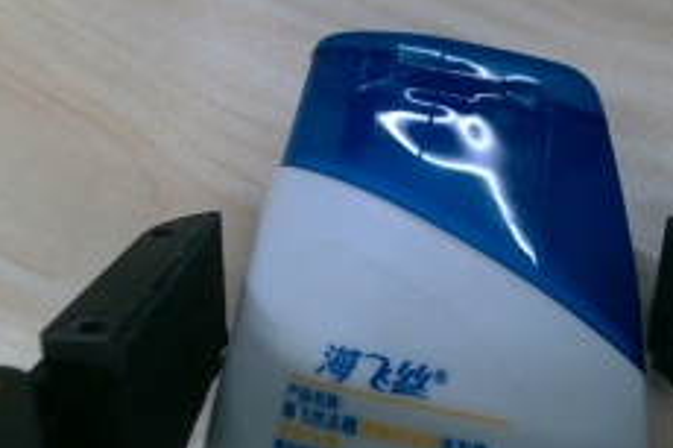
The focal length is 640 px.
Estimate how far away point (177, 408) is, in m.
0.074
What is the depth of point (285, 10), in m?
0.120
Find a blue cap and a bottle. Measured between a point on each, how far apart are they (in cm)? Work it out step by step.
Blue cap: at (457, 124), depth ≈ 8.0 cm
Bottle: at (425, 423), depth ≈ 7.2 cm
Gap across the image ≈ 3.5 cm
Depth gap = 8.0 - 7.2 = 0.8 cm
Straight-line distance = √(gap across the image² + depth gap²) = √(3.5² + 0.8²) = 3.6 cm
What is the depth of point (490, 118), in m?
0.080
